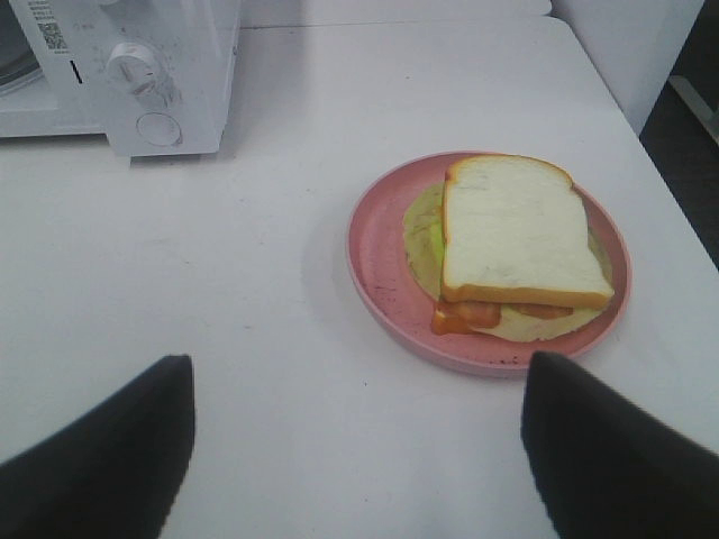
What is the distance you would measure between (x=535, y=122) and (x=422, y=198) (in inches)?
7.19

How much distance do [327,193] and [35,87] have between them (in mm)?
250

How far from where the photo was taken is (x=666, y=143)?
1.745m

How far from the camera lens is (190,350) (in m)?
0.399

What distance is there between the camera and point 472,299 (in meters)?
0.378

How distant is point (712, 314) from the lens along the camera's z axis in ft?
1.367

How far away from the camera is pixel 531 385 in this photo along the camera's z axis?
116 mm

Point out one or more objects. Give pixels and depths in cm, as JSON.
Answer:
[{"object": "sandwich", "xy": [512, 241], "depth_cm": 39.2}, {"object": "round pink plate", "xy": [378, 257], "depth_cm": 44.5}]

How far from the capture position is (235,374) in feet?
1.267

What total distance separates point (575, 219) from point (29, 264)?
1.384ft

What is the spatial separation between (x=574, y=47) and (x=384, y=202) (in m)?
0.355

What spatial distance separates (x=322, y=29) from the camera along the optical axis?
0.692 metres

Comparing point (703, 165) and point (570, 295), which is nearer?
point (570, 295)

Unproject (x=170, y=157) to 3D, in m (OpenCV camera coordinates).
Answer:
(-0.179, -0.085, 0.536)

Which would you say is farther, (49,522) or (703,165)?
(703,165)

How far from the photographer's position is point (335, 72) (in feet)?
2.066

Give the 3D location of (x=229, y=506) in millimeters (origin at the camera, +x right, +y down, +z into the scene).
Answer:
(-75, 152, 331)

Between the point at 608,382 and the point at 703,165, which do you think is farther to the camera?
the point at 703,165
